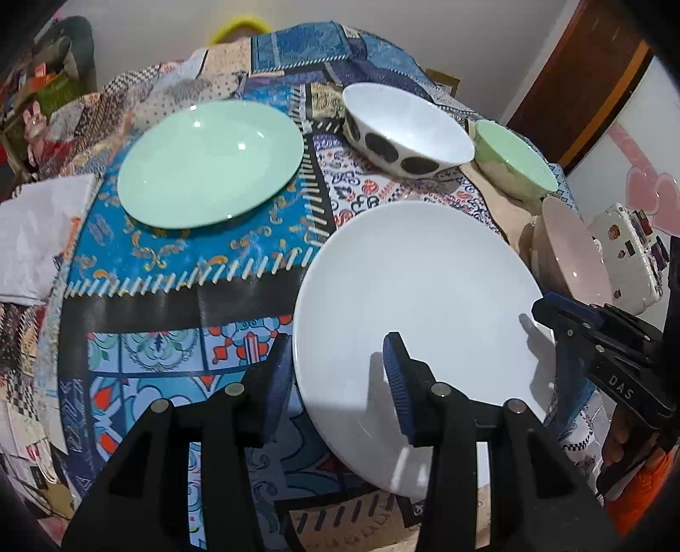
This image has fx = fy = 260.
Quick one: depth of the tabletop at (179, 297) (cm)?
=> 15.1 centimetres
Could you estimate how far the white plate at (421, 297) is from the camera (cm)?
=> 16.4 centimetres
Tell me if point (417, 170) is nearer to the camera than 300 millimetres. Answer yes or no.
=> yes
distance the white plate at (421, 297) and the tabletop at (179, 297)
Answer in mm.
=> 161 millimetres
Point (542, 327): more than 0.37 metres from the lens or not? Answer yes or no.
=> no
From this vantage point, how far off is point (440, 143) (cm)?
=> 25.4 centimetres
